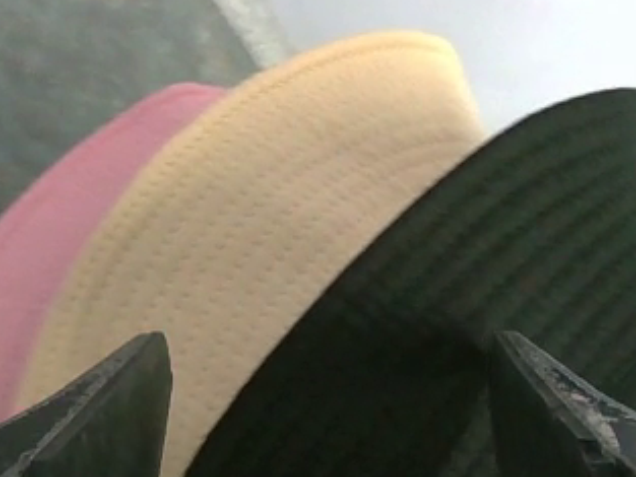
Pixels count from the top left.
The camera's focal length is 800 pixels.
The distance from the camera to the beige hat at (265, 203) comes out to 21.0 centimetres.
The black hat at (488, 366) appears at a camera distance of 14.2 centimetres.
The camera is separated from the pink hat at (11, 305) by 22.2 centimetres.
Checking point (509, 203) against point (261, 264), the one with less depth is point (509, 203).
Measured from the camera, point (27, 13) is 37.6 centimetres away.
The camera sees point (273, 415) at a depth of 14.7 centimetres.
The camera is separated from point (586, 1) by 54.3 centimetres.
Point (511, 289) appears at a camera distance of 16.0 centimetres.
